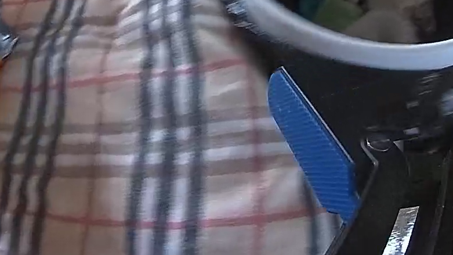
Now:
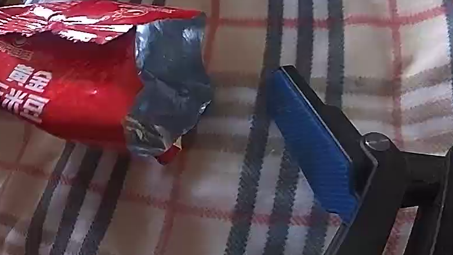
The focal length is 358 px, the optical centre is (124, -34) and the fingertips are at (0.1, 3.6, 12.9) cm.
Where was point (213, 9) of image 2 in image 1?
out of view
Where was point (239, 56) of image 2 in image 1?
[34, 15]
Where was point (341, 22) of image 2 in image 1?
out of view
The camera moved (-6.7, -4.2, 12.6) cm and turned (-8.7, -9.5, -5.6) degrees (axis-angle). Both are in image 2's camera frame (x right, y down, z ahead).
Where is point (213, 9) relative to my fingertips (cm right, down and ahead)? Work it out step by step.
Match in image 1: out of view, so can't triangulate
Depth by eye ≈ 14.6 cm
Right of the camera = (x - centre x) · depth / focal length = (213 - 124) · 14.6 / 358 = 3.6 cm
Down from the camera = (y - centre y) · depth / focal length = (9 - (-34)) · 14.6 / 358 = 1.8 cm
From the fingertips = (right, down, depth) - fingertips = (3.6, 1.8, 14.6) - (0.1, 3.6, 12.9) = (3.5, -1.8, 1.7) cm
Between the fingers? no
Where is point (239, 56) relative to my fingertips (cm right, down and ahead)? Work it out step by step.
Match in image 1: (34, 15)
Lens distortion: too large to triangulate
Depth by eye ≈ 12.8 cm
Right of the camera ≈ 4.4 cm
Down from the camera ≈ 3.4 cm
From the fingertips = (right, down, depth) - fingertips = (4.4, 3.4, 12.8) - (0.1, 3.6, 12.9) = (4.3, -0.2, -0.1) cm
Between the fingers? maybe
